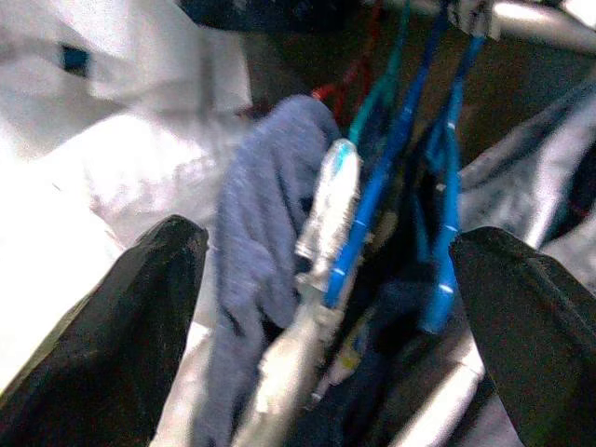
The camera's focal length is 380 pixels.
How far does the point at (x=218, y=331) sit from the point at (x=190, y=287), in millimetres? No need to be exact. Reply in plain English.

My estimate is 178 mm.

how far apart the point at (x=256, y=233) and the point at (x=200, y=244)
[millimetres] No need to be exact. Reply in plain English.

Somewhere around 125 mm.

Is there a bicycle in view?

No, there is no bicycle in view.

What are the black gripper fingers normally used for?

They are normally used for grasping and holding objects.

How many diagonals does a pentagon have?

A pentagon has five diagonals.

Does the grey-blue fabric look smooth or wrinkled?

The grey-blue fabric looks wrinkled, with soft folds.

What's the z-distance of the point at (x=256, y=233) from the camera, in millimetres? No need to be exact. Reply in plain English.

It's roughly 220 mm from the lens.

